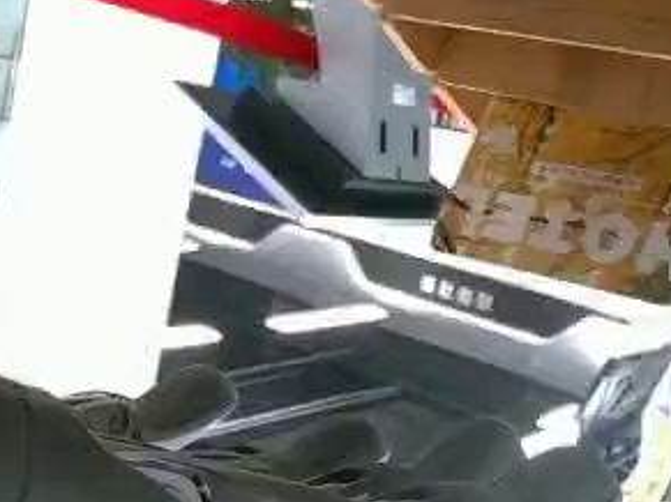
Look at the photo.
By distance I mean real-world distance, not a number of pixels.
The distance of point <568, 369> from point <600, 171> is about 5956 mm.
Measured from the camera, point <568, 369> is 5953 mm away.
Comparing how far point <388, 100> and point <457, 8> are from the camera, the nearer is point <457, 8>.
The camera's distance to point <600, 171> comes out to 191 mm.
